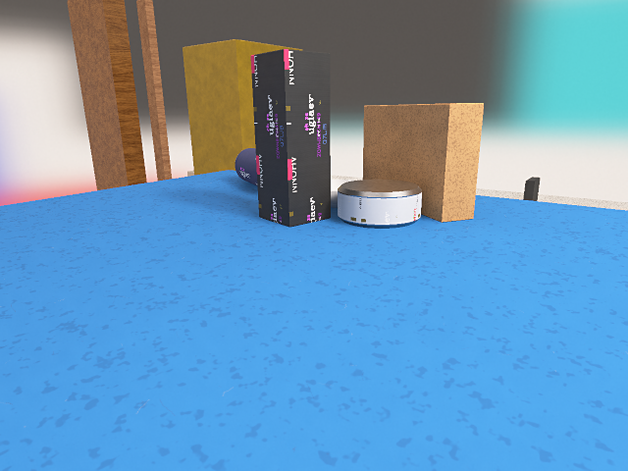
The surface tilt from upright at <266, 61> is 0°.
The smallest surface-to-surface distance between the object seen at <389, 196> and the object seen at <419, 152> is 0.8 cm.
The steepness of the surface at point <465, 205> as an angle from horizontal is 90°.
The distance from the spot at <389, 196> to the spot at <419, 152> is 8.5 cm.
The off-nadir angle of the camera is 74°.
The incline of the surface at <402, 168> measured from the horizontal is 90°.
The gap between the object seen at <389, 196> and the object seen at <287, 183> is 0.7 cm.
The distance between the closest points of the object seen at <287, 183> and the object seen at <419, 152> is 9.6 cm.
